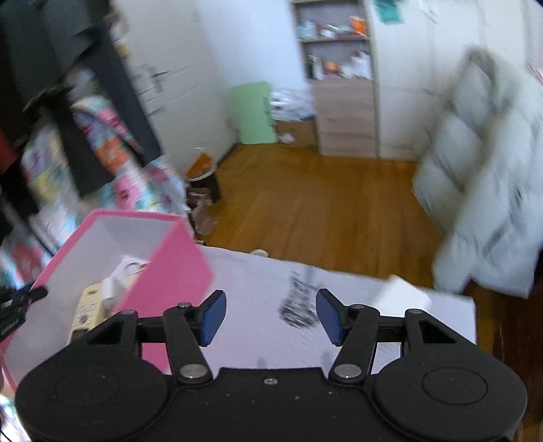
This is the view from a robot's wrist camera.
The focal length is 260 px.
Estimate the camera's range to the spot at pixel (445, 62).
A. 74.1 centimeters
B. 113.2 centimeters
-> B.
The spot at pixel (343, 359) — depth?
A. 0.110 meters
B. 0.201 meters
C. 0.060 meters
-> C.
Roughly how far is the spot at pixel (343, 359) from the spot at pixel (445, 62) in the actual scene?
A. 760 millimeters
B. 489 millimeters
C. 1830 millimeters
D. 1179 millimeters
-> C.
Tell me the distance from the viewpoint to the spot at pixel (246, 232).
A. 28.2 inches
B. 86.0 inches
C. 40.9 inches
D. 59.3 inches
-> D.
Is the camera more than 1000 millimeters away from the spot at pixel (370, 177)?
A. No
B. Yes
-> B.
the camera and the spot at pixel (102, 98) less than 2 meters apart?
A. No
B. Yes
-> B.
